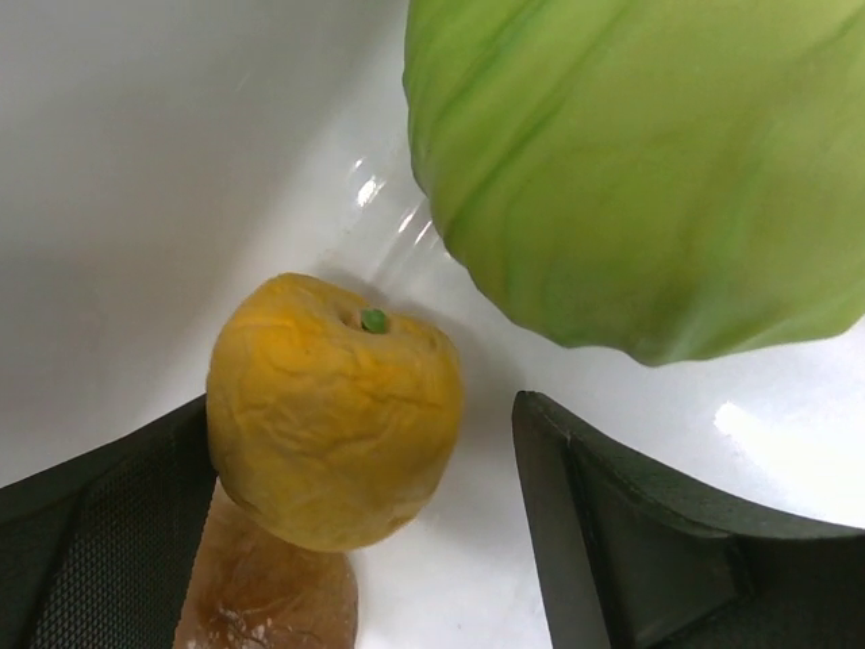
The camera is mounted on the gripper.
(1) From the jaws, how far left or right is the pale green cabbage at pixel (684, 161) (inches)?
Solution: It's 1.6 inches to the right.
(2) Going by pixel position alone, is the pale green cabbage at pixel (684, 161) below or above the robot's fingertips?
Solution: The pale green cabbage at pixel (684, 161) appears above the robot's fingertips in the photo.
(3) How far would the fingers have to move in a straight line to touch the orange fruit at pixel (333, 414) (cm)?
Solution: I'd put it at 3.8 centimeters.
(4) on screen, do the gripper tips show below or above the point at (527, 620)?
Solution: The gripper tips appear above the point at (527, 620) in the frame.
